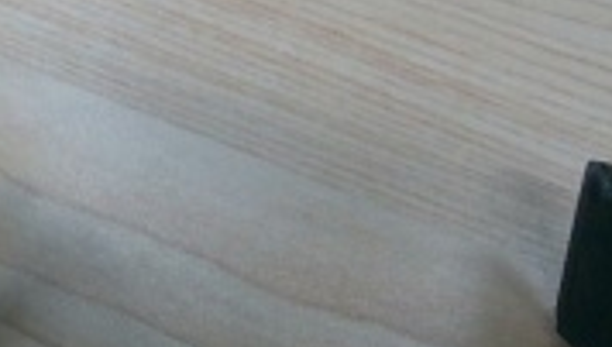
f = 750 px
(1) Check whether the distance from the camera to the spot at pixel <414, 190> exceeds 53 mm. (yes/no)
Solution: Yes
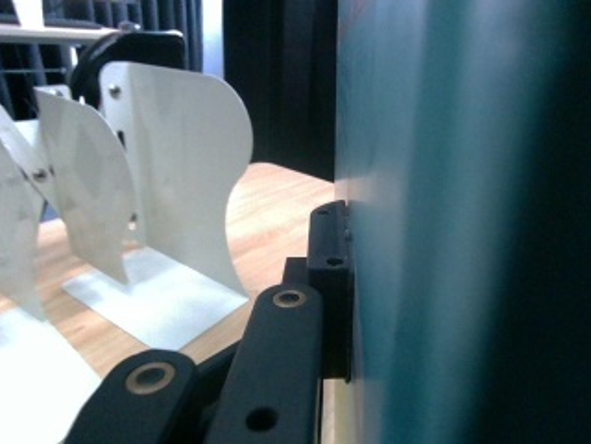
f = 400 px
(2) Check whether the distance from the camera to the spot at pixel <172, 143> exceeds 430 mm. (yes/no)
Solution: No
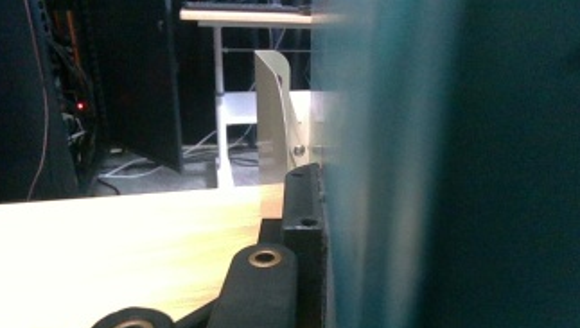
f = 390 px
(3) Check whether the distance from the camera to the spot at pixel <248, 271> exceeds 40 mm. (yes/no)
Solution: Yes
